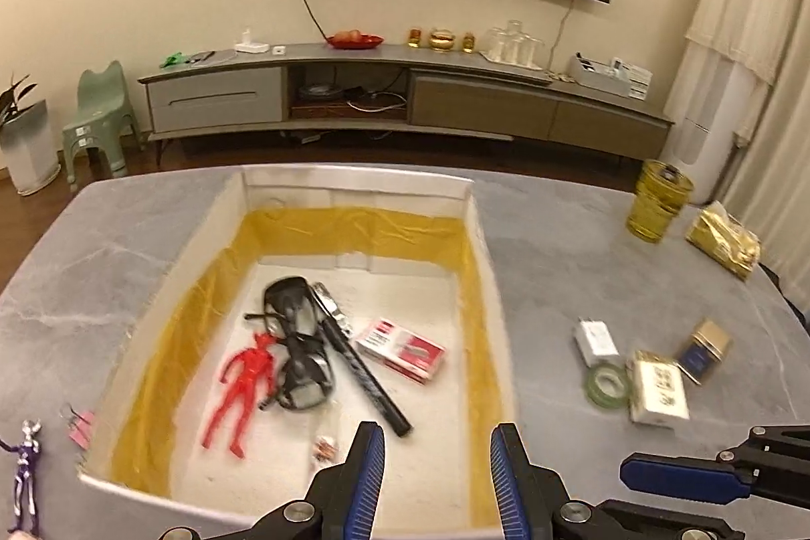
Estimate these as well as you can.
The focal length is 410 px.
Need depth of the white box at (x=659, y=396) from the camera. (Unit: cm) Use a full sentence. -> The estimated depth of the white box at (x=659, y=396) from the camera is 34.4 centimetres.
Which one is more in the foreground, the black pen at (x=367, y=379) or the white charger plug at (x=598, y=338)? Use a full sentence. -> Between the black pen at (x=367, y=379) and the white charger plug at (x=598, y=338), the one closer to the camera is the black pen.
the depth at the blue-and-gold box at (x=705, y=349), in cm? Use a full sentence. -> The z-distance from the camera to the blue-and-gold box at (x=705, y=349) is 37.1 centimetres.
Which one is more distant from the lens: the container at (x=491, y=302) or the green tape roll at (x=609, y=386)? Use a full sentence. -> Seen from the camera, of the container at (x=491, y=302) and the green tape roll at (x=609, y=386) the further one is the green tape roll.
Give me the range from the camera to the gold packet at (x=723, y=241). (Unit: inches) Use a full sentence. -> The z-distance from the camera to the gold packet at (x=723, y=241) is 22.2 inches.
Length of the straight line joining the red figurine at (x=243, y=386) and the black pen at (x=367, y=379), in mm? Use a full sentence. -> Between the red figurine at (x=243, y=386) and the black pen at (x=367, y=379), the distance is 105 millimetres.
